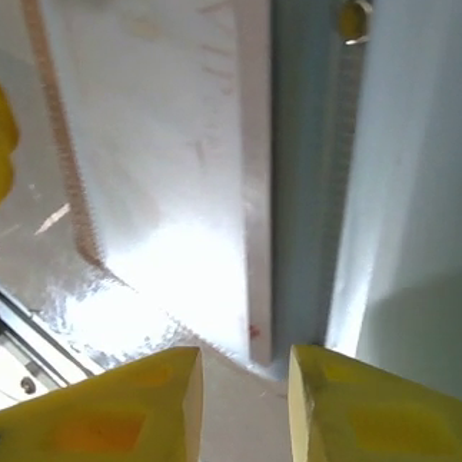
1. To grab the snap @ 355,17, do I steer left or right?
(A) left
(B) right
B
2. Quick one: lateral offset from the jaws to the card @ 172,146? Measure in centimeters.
1.5 cm to the left
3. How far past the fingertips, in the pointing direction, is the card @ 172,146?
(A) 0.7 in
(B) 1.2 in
B
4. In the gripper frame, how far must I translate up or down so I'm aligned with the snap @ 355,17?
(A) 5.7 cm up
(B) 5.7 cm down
A
